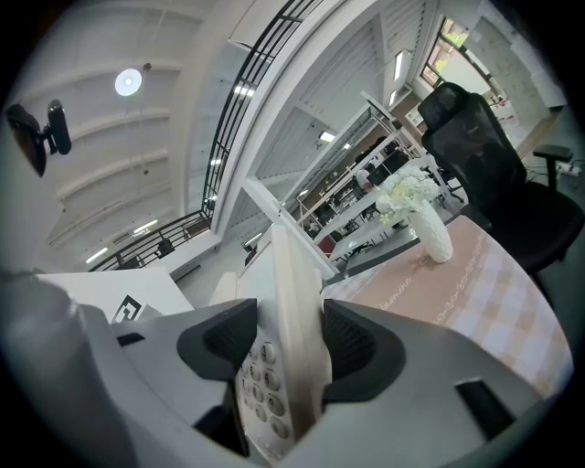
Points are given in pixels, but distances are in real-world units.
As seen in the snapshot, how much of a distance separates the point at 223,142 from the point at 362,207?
294.6cm

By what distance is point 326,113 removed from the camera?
242.0cm

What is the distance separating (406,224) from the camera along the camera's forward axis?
2.033 m

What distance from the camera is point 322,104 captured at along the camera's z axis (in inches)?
81.20

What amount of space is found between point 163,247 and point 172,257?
516mm

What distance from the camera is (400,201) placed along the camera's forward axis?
0.739ft

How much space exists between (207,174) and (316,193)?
4731mm

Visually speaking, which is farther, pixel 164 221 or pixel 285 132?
pixel 164 221

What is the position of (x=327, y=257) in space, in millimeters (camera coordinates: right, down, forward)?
(653, 449, 2361)

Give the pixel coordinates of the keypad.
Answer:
(258, 385)

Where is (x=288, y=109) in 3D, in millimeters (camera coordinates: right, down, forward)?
(-30, -1639, 1482)

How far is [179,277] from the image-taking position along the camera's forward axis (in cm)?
333.0

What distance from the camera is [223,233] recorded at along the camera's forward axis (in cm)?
367.1

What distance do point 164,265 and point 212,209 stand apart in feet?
7.026

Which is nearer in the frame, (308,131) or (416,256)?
(416,256)

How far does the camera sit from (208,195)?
144.01 inches

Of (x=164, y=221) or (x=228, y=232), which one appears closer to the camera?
(x=228, y=232)

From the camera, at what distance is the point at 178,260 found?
2.959m
